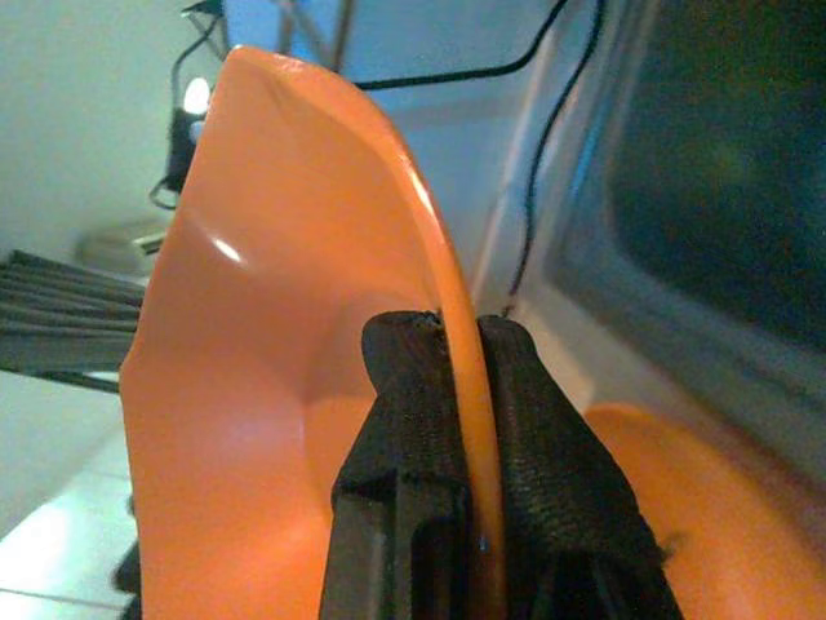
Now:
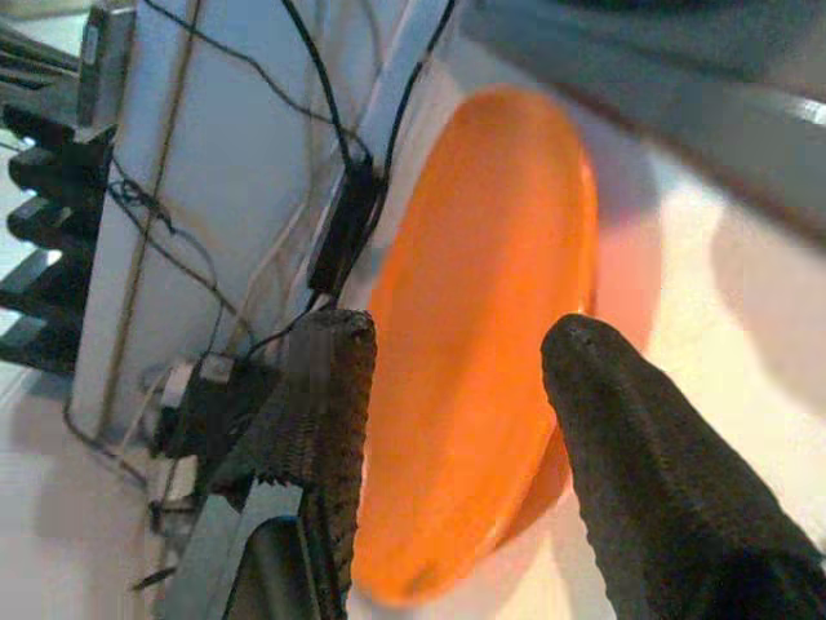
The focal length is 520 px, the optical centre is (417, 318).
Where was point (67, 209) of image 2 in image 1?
hidden
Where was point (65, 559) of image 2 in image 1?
out of view
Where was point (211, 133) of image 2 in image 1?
hidden
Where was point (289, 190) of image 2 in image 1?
hidden
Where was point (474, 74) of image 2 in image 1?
[576, 332]
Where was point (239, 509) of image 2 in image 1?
on the gripper
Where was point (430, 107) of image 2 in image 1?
hidden
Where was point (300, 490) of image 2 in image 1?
on the gripper
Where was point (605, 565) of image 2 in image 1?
on the gripper
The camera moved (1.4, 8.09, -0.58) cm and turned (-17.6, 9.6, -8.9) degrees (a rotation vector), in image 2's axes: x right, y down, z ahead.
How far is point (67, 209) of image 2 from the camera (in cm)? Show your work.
In image 1: hidden, so can't triangulate
Depth by eye ≈ 58.7 cm
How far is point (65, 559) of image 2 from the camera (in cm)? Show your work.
In image 1: out of view, so can't triangulate
Depth by eye ≈ 58.0 cm
